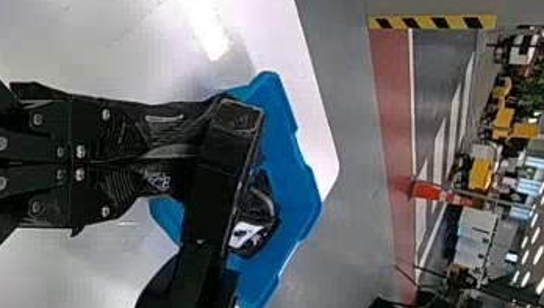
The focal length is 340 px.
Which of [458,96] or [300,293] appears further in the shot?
[458,96]

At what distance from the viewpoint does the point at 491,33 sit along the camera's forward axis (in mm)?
6962

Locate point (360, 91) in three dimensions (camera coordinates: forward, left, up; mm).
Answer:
(2753, -700, 498)

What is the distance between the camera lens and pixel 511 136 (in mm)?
8295

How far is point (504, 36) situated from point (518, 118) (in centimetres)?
259.0

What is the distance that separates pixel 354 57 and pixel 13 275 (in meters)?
2.532

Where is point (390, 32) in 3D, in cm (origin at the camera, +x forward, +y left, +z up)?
(300.3, -101.6, 105.5)

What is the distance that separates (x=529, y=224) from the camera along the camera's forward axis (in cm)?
763.8

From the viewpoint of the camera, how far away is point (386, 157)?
11.941 ft

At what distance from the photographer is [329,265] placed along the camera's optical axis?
3008 millimetres

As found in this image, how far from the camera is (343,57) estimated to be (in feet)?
7.884

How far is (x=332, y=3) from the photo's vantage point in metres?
2.137

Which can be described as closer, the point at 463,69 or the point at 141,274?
the point at 141,274

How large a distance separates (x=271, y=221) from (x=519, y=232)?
914.9 centimetres

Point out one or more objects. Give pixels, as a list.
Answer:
- black pouch (175, 127)

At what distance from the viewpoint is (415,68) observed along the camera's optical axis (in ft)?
12.273

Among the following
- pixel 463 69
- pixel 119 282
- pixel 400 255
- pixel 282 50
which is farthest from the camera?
pixel 463 69

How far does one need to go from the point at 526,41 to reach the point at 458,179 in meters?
3.132
